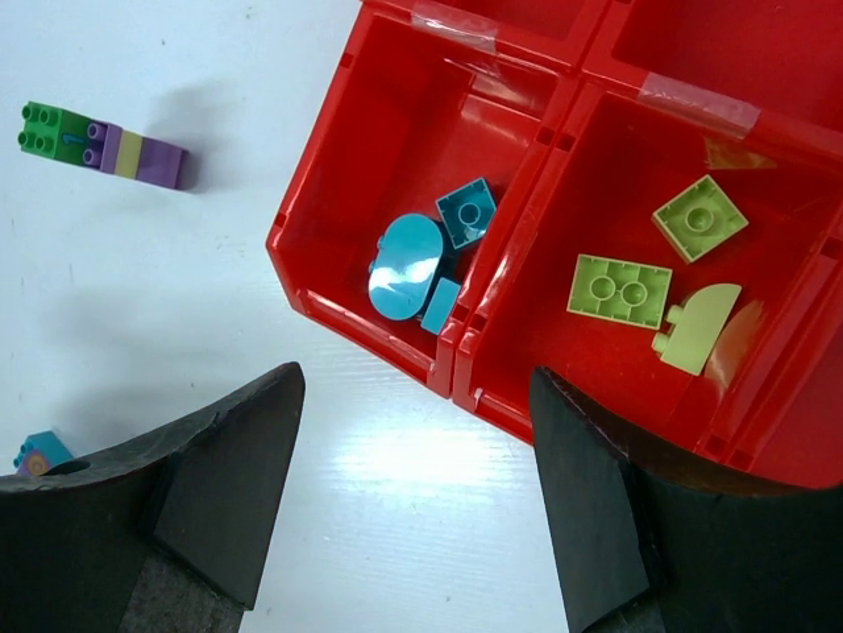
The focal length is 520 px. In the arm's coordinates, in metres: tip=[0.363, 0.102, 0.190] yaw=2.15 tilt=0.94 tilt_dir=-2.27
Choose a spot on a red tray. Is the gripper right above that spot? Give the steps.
Red tray: at (347, 315)
Spot straight below the gripper: (528, 348)
Error right in the image ≈ -0.099 m
Error up in the image ≈ 0.019 m
Image right, in the arm's axes = (cos(yaw), sin(yaw)) = (cos(2.15), sin(2.15)) = (-0.547, 0.837)
Image up, in the arm's axes = (-sin(yaw), cos(yaw)) = (-0.837, -0.547)
Move = error right × image right + error up × image up = -0.099 × (-0.547, 0.837) + 0.019 × (-0.837, -0.547) = (0.038, -0.093) m
Target = tip + move = (0.363, 0.102) + (0.038, -0.093) = (0.401, 0.009) m
Distance to move = √(0.038² + (-0.093)²) = 0.100 m
Lined up (within 0.02 m)? 0.100 ≥ 0.02, so no
